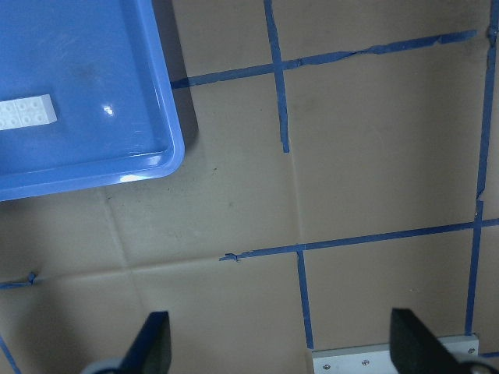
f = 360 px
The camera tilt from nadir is 22°.
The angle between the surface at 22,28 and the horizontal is 1°.
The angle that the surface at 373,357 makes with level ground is 1°.
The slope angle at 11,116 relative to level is 1°.
